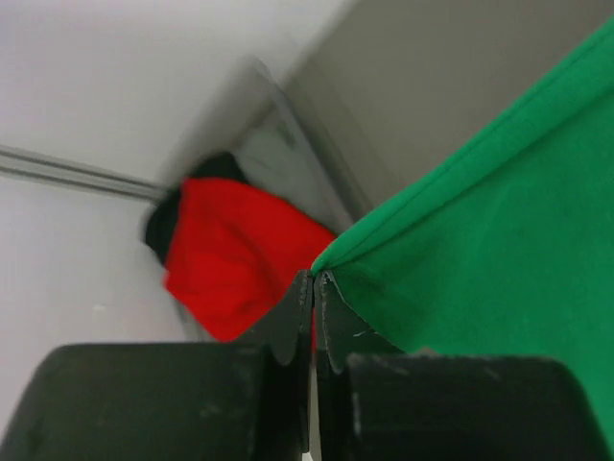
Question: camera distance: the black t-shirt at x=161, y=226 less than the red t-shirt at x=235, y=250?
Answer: no

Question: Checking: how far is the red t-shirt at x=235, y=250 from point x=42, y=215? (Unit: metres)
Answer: 0.281 metres

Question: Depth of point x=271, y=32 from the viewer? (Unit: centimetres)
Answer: 52.8 centimetres

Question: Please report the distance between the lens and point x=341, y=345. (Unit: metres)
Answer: 0.077 metres

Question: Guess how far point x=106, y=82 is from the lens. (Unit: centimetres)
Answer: 48.7 centimetres

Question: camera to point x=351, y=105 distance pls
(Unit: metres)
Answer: 0.501 metres

